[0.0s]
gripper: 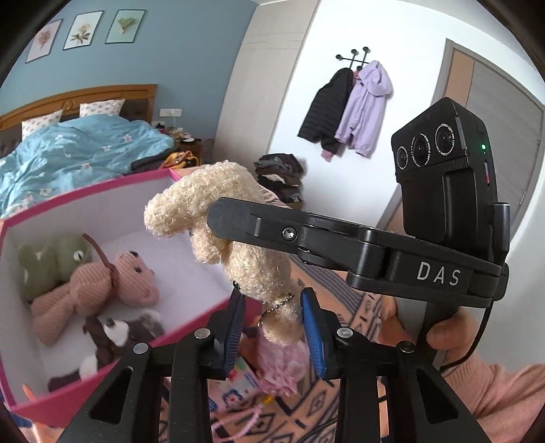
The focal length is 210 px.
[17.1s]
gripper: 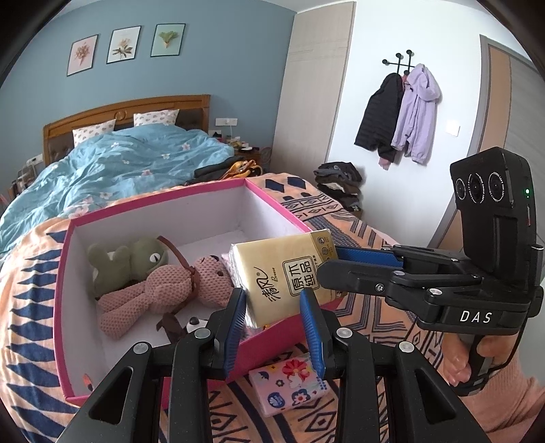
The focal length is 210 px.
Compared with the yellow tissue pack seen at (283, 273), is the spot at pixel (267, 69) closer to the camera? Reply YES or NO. NO
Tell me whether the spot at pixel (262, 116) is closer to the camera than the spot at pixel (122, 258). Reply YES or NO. NO
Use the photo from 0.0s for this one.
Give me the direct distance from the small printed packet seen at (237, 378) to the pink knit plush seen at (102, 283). around 165 mm
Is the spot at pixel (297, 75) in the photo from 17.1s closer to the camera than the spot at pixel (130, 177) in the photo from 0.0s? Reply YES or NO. NO
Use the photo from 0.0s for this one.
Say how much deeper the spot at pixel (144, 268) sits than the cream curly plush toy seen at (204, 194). around 103 mm
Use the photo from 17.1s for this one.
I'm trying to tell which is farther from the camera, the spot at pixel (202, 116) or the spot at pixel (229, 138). the spot at pixel (229, 138)
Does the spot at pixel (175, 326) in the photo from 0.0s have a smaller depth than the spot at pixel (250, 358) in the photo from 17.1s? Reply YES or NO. NO
